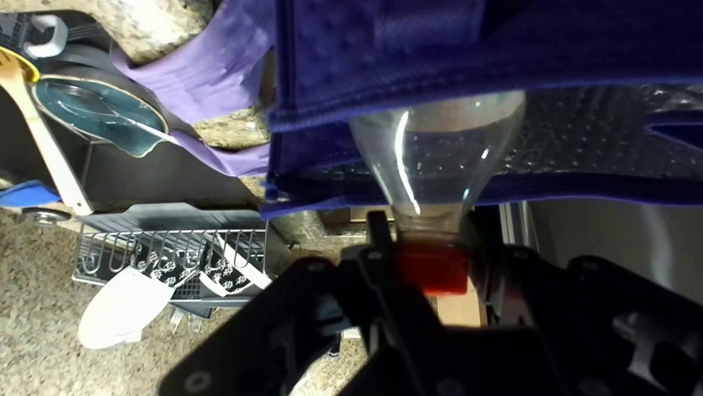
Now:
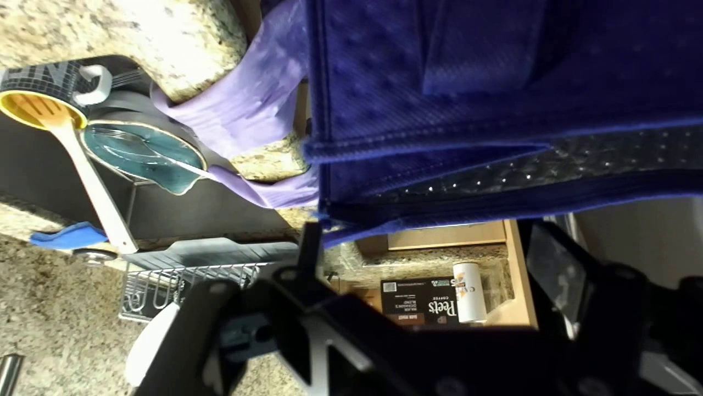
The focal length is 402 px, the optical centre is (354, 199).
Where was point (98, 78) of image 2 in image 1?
[52, 29]
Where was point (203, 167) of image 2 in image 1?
[164, 130]
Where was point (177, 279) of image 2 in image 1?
[134, 242]
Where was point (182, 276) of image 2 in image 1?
[139, 240]
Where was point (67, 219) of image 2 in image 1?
[17, 177]
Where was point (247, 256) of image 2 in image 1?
[208, 222]
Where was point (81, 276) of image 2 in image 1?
[31, 236]
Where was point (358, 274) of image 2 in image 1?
[320, 244]
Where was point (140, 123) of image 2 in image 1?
[98, 80]
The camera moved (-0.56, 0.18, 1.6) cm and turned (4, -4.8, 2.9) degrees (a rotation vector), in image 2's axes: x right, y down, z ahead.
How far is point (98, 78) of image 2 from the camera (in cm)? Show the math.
In image 1: (52, 29)
Lens distortion: small
With the camera's turn undone = (52, 29) rotated by (-4, 4.8, -2.9) degrees = (101, 83)
Disparity in y = 83 - 78 = 5 px, too small to triangulate
Depth ≈ 53.1 cm
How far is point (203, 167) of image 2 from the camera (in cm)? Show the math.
In image 1: (164, 130)
Lens distortion: small
With the camera's turn undone = (164, 130) rotated by (-4, 4.8, -2.9) degrees = (203, 169)
Disparity in y = 169 - 167 = 2 px, too small to triangulate
Depth ≈ 63.2 cm
